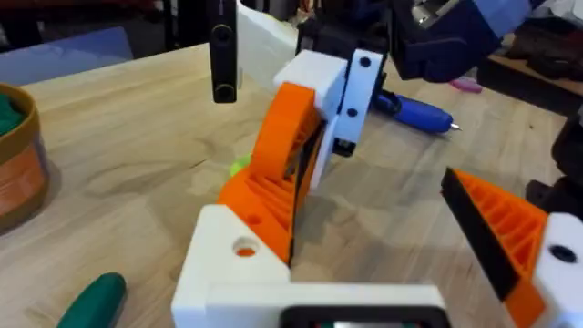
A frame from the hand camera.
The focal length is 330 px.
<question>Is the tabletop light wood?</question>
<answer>Yes, the tabletop is light-coloured wood.</answer>
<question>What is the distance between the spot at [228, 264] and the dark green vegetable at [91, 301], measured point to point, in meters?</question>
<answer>0.203 m.</answer>
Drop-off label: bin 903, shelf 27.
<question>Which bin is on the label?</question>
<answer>The label says bin 903.</answer>
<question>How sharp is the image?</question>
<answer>Somewhat soft and blurry.</answer>
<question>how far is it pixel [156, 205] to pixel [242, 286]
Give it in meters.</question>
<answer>0.306 m.</answer>
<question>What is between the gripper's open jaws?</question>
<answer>The jaws are apart and don't appear to be gripping anything.</answer>
